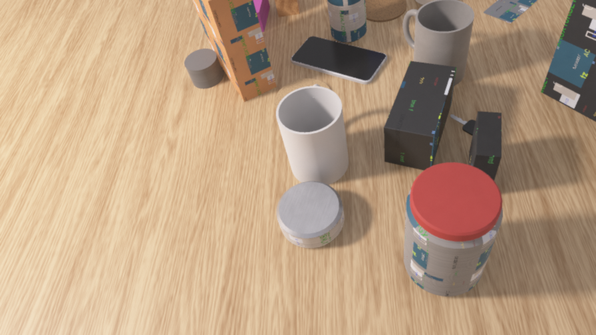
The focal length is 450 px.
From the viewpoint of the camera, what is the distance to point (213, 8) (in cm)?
61.9

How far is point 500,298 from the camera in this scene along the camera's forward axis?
19.57 inches

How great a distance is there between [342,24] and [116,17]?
0.531 meters

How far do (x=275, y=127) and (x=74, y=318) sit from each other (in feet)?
1.245

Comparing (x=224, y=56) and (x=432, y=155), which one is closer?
(x=432, y=155)

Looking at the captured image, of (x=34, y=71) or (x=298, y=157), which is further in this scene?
(x=34, y=71)

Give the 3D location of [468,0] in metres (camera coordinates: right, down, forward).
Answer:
(0.312, -0.306, 0.823)

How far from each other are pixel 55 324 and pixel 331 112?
44.7cm

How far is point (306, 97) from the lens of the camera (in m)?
0.603

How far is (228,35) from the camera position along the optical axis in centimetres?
65.7

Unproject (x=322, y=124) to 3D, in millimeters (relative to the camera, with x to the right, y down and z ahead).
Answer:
(36, -61, 644)

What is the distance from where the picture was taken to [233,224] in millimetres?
613

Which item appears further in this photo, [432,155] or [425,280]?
[432,155]

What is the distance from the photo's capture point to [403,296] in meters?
0.517

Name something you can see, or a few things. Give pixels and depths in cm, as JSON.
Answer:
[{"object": "can", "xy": [310, 214], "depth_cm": 56.2}, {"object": "mug", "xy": [318, 146], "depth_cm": 56.1}, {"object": "box", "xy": [486, 143], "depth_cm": 52.7}, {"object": "cylinder", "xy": [204, 68], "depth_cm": 76.2}]

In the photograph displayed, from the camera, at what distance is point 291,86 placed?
2.483 ft

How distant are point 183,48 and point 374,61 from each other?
37.7 centimetres

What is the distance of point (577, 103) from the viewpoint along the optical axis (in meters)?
0.623
